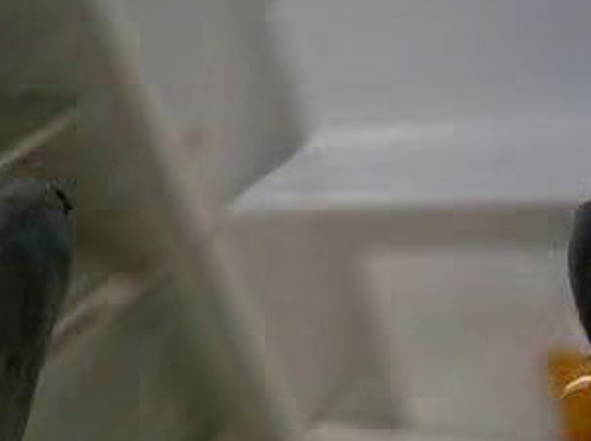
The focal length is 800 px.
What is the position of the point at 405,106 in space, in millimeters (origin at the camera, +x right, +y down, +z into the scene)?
(64, -67, 468)

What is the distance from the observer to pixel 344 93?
0.48 meters

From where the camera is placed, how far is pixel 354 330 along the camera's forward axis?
60.0 centimetres

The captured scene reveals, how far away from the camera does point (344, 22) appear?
452 mm

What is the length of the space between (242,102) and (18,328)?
0.42 m

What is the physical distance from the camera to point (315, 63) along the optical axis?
0.47 m

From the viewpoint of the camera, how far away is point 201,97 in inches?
18.44

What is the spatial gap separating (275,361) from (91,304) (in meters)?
0.21

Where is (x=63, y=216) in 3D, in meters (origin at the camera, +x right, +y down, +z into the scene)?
(-0.029, -0.001, 0.099)

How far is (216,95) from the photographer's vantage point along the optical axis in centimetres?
47.8

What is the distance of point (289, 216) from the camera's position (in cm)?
48.8

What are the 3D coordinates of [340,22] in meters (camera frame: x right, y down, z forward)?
(0.026, -0.114, 0.453)

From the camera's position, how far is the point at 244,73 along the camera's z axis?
491 millimetres

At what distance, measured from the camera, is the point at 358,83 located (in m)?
0.47

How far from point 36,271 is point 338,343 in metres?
0.53
